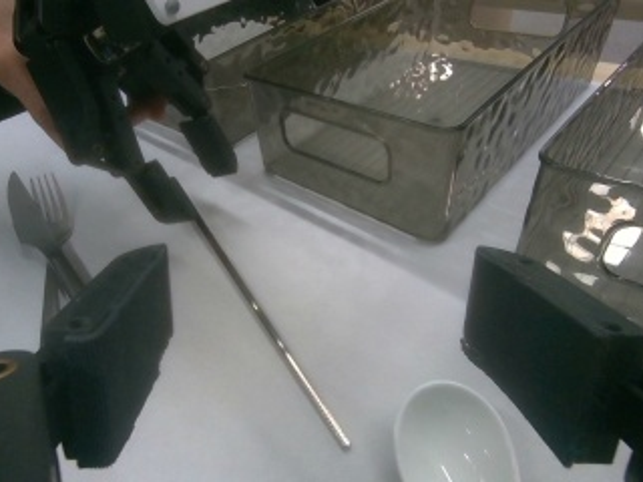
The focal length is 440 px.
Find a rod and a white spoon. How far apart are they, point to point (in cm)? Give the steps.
Rod: pixel (266, 322), depth ≈ 23.1 cm
White spoon: pixel (453, 438), depth ≈ 16.6 cm
Difference across the image ≈ 8.0 cm
Depth difference = 23.1 - 16.6 = 6.5 cm
Total distance = √(difference across the image² + depth difference²) = √(8.0² + 6.5²) = 10.3 cm
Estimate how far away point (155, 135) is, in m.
0.41
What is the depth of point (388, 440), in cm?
18.0
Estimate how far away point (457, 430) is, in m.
0.17
